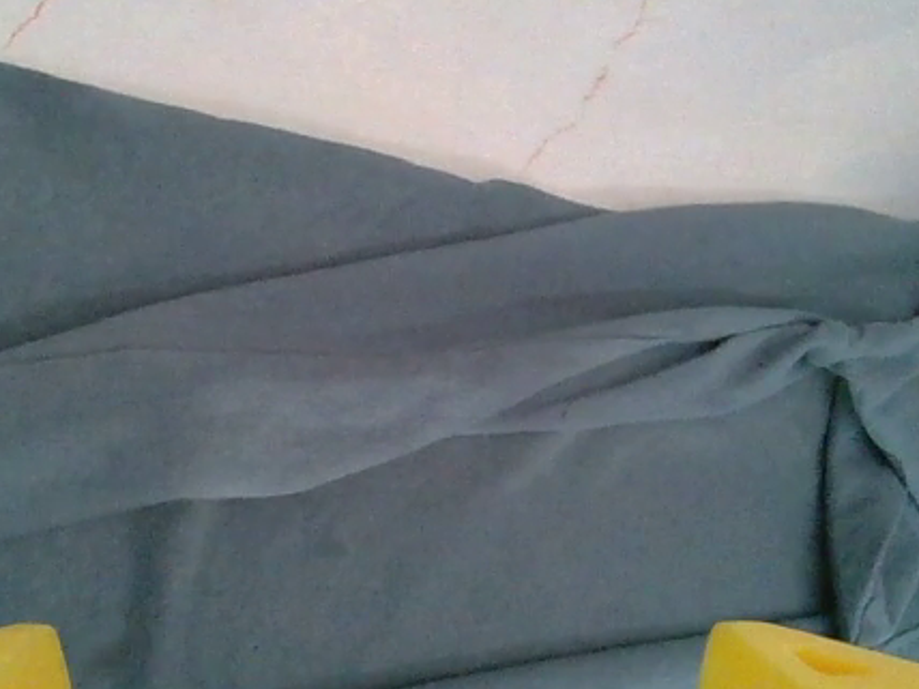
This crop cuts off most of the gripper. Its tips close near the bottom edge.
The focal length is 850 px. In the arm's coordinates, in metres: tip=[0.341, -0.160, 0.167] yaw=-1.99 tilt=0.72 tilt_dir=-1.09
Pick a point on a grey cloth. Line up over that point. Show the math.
Grey cloth: at (381, 471)
Going straight down, the gripper lands at: (115, 536)
Gap right in the picture ≈ 0.080 m
Gap up in the picture ≈ 0.015 m
Picture right, in the arm's axes = (cos(yaw), sin(yaw)) = (cos(-1.99), sin(-1.99)) = (-0.407, -0.913)
Picture up, in the arm's axes = (-sin(yaw), cos(yaw)) = (0.913, -0.407)
Move = gap right * picture right + gap up * picture up = 0.080 * (-0.407, -0.913) + 0.015 * (0.913, -0.407) = (-0.019, -0.079) m
New position = tip + move = (0.341, -0.160) + (-0.019, -0.079) = (0.322, -0.239) m
Length of the move = sqrt((-0.019)^2 + (-0.079)^2) = 0.081 m
Lined up before moving (within 0.02 m)? 0.081 >= 0.02, so no
